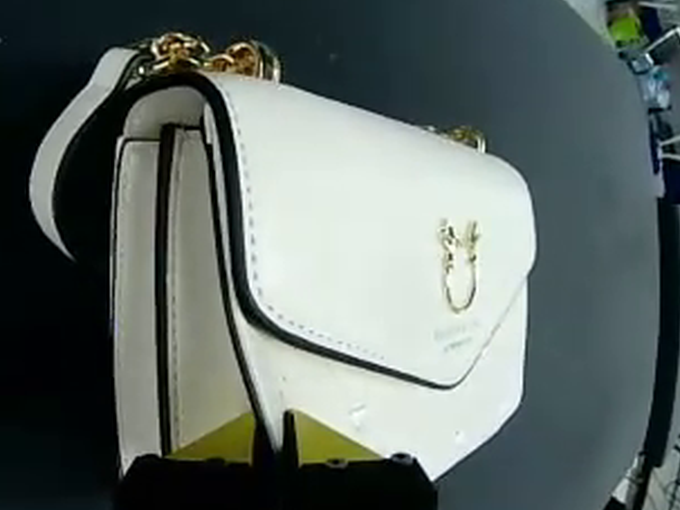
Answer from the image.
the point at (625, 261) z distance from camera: 55.2 cm
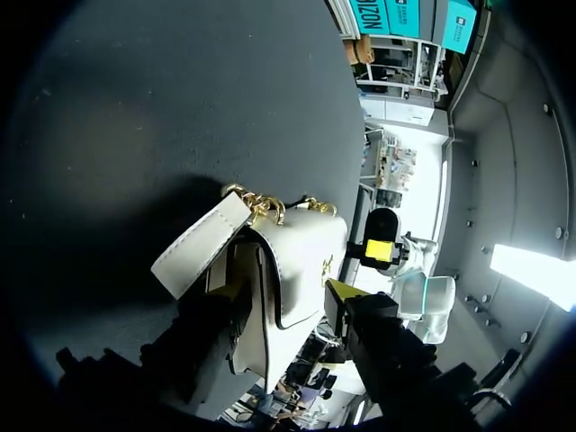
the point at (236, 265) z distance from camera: 9.6 cm
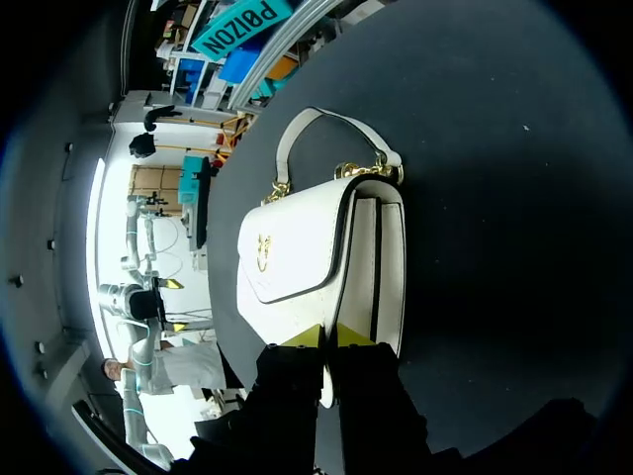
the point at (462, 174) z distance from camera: 10.3 cm
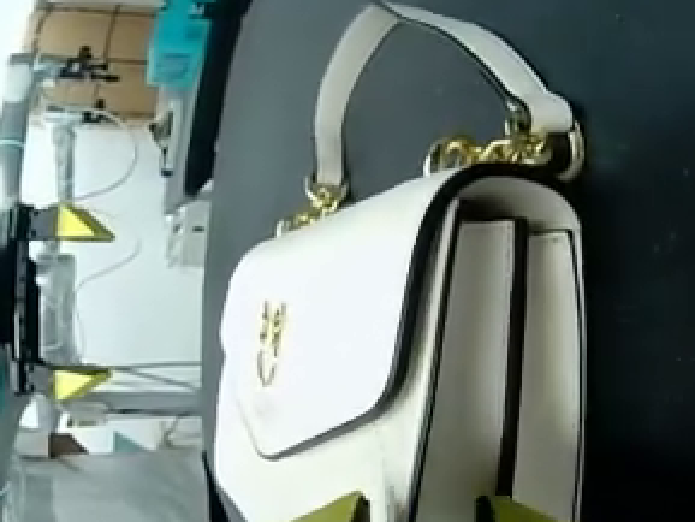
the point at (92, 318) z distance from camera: 262.4 cm
